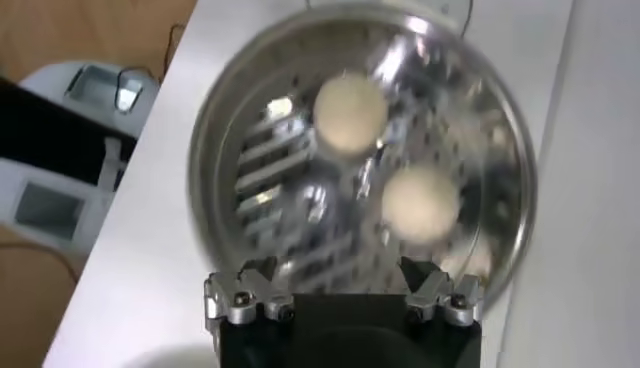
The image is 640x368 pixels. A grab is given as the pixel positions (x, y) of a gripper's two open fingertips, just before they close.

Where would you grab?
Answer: [[308, 100], [389, 134]]

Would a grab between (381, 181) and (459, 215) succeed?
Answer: Yes

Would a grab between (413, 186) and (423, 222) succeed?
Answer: No

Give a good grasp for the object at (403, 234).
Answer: [[409, 160], [426, 249]]

